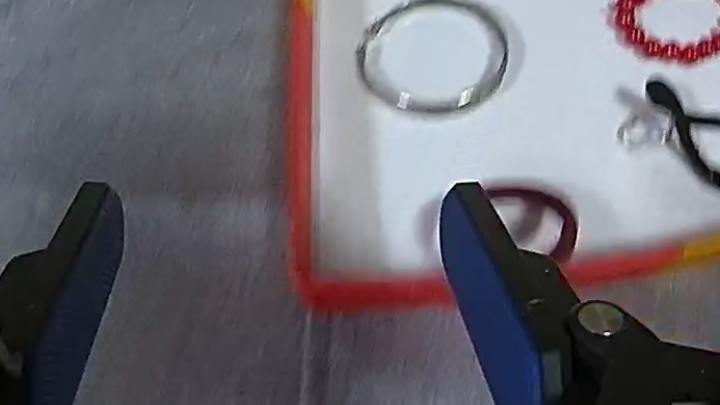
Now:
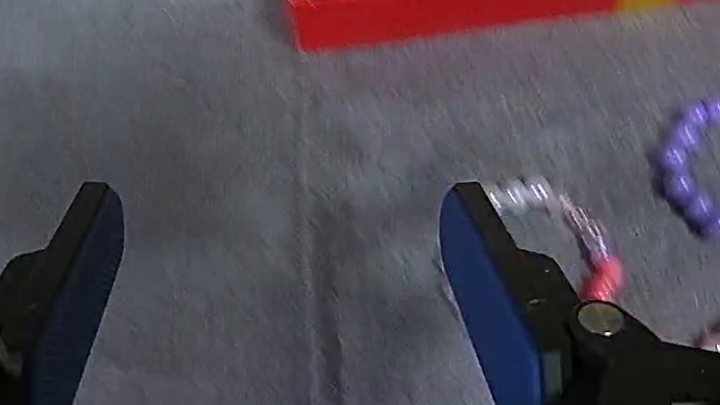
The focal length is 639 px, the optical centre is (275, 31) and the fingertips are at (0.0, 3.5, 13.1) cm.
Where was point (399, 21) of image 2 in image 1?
[415, 300]
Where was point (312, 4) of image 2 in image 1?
[322, 288]
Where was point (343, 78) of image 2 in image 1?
[349, 347]
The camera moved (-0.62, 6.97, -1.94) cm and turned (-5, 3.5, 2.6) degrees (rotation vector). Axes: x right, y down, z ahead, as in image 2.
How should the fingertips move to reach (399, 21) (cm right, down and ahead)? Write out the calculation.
Same point in image 1: (415, 300)
Lens distortion: too large to triangulate
Depth ≈ 21.3 cm
Right of the camera = (x - centre x) * depth / focal length = (399 - 275) * 21.3 / 639 = 4.1 cm
Down from the camera = (y - centre y) * depth / focal length = (21 - 31) * 21.3 / 639 = -0.3 cm
Offset = (right, down, depth) - fingertips = (4.1, -0.3, 21.3) - (0.0, 3.5, 13.1) = (4.1, -3.8, 8.2) cm
Between the fingers? no
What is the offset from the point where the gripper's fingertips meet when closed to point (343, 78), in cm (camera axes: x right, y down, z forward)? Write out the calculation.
Same point in image 1: (349, 347)
Lens distortion: too large to triangulate
Depth ≈ 21.6 cm
Right of the camera = (x - centre x) * depth / focal length = (343 - 275) * 21.6 / 639 = 2.3 cm
Down from the camera = (y - centre y) * depth / focal length = (78 - 31) * 21.6 / 639 = 1.6 cm
Offset = (right, down, depth) - fingertips = (2.3, 1.6, 21.6) - (0.0, 3.5, 13.1) = (2.3, -1.9, 8.5) cm
Between the fingers? no
